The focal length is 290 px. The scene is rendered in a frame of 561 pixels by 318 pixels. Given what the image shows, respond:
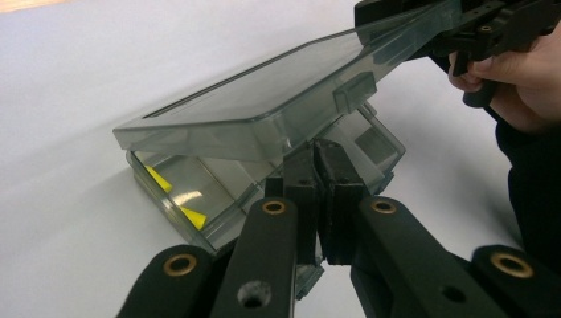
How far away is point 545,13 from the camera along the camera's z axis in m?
0.189

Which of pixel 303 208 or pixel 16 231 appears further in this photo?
pixel 16 231

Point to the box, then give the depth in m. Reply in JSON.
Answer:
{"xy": [199, 192], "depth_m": 0.215}

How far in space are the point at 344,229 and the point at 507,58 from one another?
8.91 inches

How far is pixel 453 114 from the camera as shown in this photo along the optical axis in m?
0.414

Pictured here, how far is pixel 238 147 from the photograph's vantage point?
0.087 metres

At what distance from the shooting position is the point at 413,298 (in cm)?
4.9

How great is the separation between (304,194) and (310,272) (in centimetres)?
11.9

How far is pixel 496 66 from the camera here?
0.719ft

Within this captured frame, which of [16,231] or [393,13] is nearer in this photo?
[16,231]

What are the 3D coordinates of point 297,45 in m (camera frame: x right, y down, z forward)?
(0.020, -0.136, 0.344)

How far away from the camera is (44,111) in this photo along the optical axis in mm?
197

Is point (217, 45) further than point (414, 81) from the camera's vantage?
No

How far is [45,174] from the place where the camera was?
0.180 meters

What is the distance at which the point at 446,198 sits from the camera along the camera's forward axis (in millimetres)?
326

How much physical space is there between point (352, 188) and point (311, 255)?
2.2cm

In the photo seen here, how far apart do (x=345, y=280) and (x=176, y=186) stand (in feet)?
0.497

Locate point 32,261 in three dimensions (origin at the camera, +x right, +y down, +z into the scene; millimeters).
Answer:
(-138, 57, 159)

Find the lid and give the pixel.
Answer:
[265, 100]
